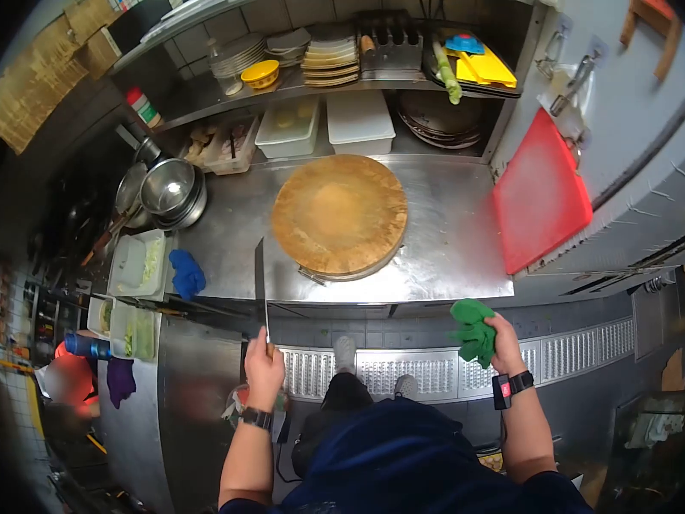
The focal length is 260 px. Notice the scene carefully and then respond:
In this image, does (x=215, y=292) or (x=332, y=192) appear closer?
(x=332, y=192)

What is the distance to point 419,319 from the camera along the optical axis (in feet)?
4.40

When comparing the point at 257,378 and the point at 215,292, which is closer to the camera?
the point at 257,378

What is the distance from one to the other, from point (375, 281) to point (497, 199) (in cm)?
47.3

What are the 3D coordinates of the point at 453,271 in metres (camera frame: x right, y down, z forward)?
(0.317, 0.042, 0.705)

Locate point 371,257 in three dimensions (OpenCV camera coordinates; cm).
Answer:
(6.9, 0.2, 64.0)

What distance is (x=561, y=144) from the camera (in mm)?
352

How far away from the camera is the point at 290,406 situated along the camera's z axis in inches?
48.44

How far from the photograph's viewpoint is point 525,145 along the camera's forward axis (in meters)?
0.50

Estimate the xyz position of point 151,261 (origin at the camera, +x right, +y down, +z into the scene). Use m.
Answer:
(-0.764, 0.022, 0.852)

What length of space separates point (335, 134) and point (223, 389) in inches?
48.40

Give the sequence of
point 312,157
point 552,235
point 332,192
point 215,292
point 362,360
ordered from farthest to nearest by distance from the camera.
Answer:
point 362,360 → point 312,157 → point 215,292 → point 332,192 → point 552,235

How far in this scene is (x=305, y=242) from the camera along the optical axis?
67.6 centimetres

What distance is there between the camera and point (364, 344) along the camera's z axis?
4.601 ft

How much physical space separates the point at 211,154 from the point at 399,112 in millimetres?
716

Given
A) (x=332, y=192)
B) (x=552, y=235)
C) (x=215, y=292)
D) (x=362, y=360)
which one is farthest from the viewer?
(x=362, y=360)

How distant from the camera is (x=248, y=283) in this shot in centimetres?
77.7

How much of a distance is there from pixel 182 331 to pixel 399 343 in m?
1.07

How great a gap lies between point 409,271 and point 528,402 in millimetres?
475

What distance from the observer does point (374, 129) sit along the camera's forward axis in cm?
73.6

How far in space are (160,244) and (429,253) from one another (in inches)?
37.59

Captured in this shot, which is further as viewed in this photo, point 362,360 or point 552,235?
point 362,360

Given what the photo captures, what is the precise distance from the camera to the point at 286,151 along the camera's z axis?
853mm
